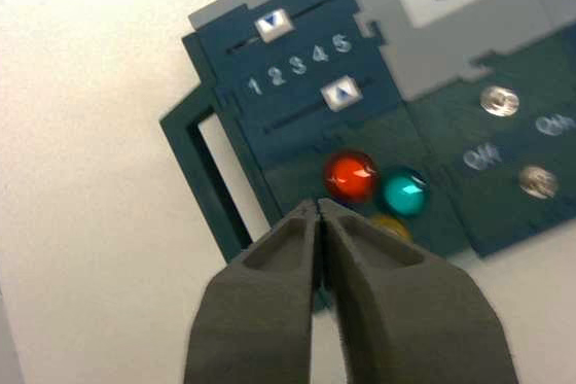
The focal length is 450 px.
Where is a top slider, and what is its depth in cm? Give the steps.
Pixel: (274, 25)
Opposite edges: (258, 32), (288, 18)
Size in pixels = √((288 − 258)² + (32 − 18)²) = 33 px
True size ≈ 2.0 cm
Depth = focal length × true size / size in pixels = 450 × 2.0 / 33 = 27.3 cm
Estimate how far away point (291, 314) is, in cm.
7.2
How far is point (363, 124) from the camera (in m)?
0.275
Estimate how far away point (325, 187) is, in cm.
27.8
